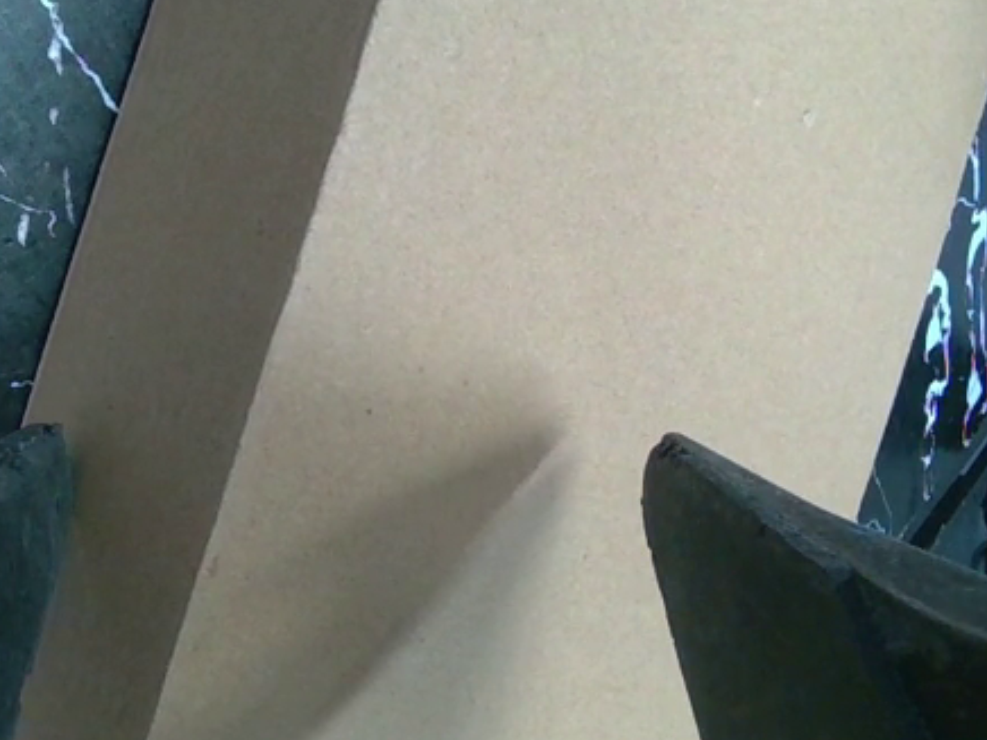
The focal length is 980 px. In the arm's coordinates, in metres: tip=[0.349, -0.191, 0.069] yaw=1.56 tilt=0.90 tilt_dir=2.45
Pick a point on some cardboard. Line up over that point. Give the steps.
Cardboard: at (558, 89)
Spot straight below the gripper: (354, 446)
Error right in the image: about 0.027 m
Error up in the image: about 0.052 m
Image right, in the arm's axes = (cos(yaw), sin(yaw)) = (cos(1.56), sin(1.56)) = (0.011, 1.000)
Image up, in the arm's axes = (-sin(yaw), cos(yaw)) = (-1.000, 0.011)
Move = error right * image right + error up * image up = 0.027 * (0.011, 1.000) + 0.052 * (-1.000, 0.011) = (-0.052, 0.028) m
Target = tip + move = (0.349, -0.191) + (-0.052, 0.028) = (0.297, -0.163) m
Length of the move = sqrt((-0.052)^2 + 0.028^2) = 0.059 m
Already lined up (within 0.02 m)? 0.059 >= 0.02, so no
